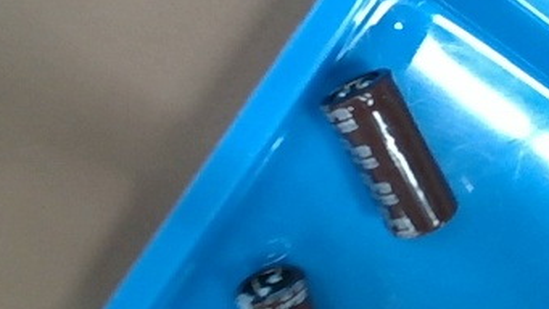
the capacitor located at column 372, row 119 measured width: 25 millimeters.
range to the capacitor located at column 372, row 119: 225 millimeters.
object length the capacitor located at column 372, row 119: 64 millimeters.
